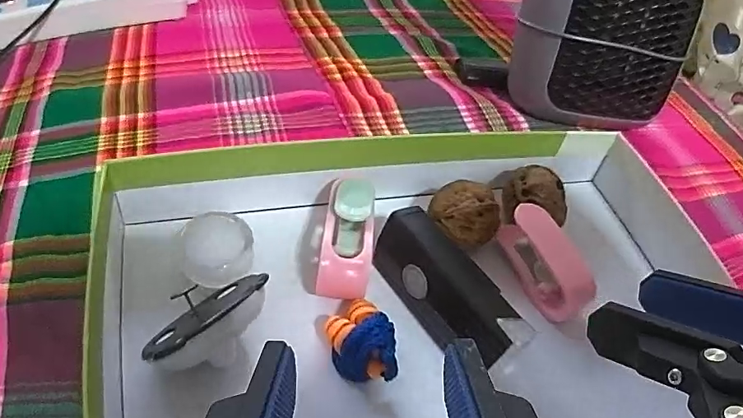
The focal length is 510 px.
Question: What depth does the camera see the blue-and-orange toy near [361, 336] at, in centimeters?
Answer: Approx. 15.7 cm

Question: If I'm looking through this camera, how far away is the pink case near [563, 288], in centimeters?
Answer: Approx. 18.2 cm

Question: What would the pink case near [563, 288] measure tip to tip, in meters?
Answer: Approx. 0.048 m

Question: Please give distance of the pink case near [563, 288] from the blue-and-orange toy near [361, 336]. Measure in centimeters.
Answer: Approx. 8.1 cm

